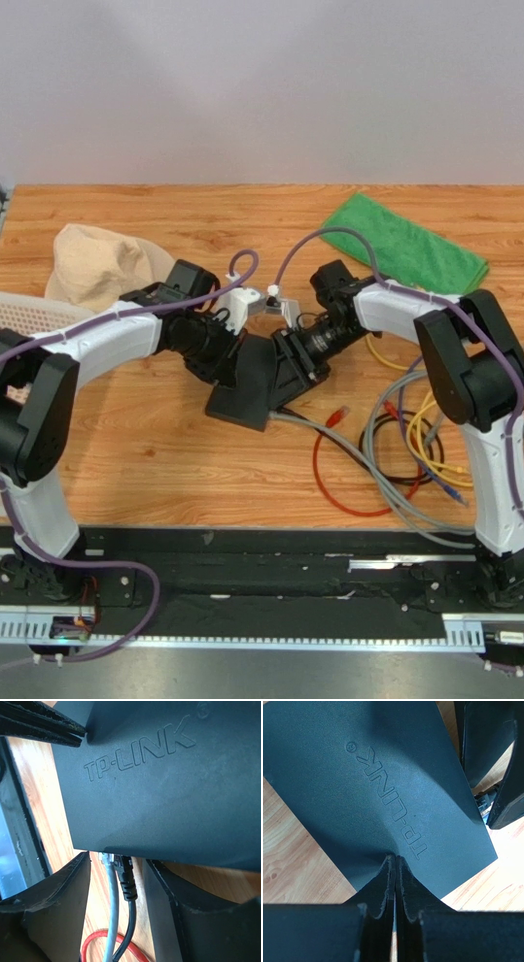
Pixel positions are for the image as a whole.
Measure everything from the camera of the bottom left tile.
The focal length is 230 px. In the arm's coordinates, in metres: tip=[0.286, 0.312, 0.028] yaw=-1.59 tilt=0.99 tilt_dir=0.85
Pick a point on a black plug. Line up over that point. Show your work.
Black plug: at (124, 872)
Going straight down, the gripper lands at: (118, 857)
Offset right in the image ≈ 0.006 m
Offset up in the image ≈ -0.008 m
Image right, in the arm's axes = (cos(yaw), sin(yaw)) = (cos(-1.59), sin(-1.59)) = (-0.019, -1.000)
Image up, in the arm's axes = (-sin(yaw), cos(yaw)) = (1.000, -0.019)
Move = offset right · image right + offset up · image up = 0.006 · (-0.019, -1.000) + (-0.008) · (1.000, -0.019) = (-0.008, -0.006) m
Goal = tip + move = (0.286, 0.312) + (-0.008, -0.006) = (0.278, 0.306) m
Length of the move = √((-0.008)² + (-0.006)²) = 0.010 m
Lined up to begin with (within 0.02 m)? 0.010 < 0.02, so yes
